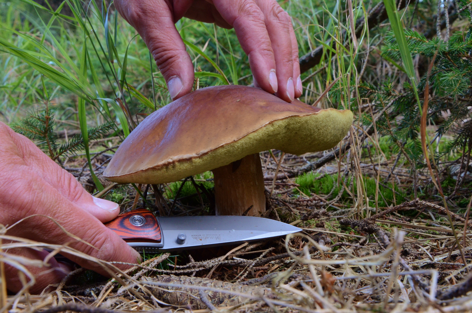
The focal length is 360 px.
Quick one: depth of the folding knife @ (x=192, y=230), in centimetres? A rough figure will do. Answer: About 21 cm.
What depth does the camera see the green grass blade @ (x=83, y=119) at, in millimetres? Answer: About 267 mm.
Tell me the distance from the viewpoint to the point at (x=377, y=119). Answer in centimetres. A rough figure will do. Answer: About 28 cm.
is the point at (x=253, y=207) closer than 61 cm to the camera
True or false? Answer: True.
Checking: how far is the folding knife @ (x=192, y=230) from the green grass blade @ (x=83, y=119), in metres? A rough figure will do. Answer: About 0.12 m.
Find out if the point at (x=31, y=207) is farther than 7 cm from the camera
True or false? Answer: True.
